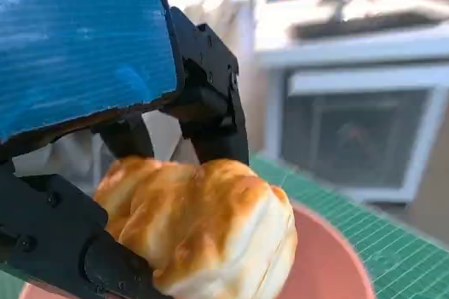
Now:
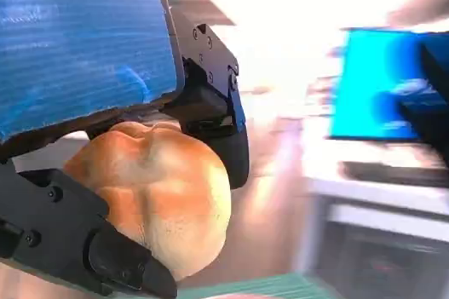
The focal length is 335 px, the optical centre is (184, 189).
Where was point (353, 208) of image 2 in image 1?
[311, 76]
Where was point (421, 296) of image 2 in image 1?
[390, 152]
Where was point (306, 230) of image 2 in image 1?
[268, 113]
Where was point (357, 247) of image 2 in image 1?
[323, 118]
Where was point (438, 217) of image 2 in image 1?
[400, 64]
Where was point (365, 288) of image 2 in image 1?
[336, 158]
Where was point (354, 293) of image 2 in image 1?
[327, 165]
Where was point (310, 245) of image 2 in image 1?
[276, 128]
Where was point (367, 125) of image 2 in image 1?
out of view
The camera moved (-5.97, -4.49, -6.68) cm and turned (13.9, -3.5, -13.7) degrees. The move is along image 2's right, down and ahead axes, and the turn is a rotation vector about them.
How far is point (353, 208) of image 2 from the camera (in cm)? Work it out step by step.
In image 1: (311, 76)
Lens distortion: small
Corrected for the turn = (311, 76) rotated by (-13.9, 3.5, 13.7) degrees = (343, 193)
Disparity in y = 193 − 208 = -15 px
Pixels from centre = 193 − 189 = 4 px
Depth = (focal length × move down − pixels from centre × move ahead) / disparity = (335 × (-4.49) − 4 × (-6.68)) / (-15) = (-1504.15 − (-26.72)) / (-15) = -1477.43 / (-15) = 98.5 cm
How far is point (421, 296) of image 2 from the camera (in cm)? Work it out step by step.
In image 1: (390, 152)
Lens distortion: small
Corrected for the turn = (390, 152) rotated by (-13.9, 3.5, 13.7) degrees = (417, 289)
Disparity in y = 289 − 296 = -7 px, too small to triangulate
Depth by eye ≈ 109.6 cm
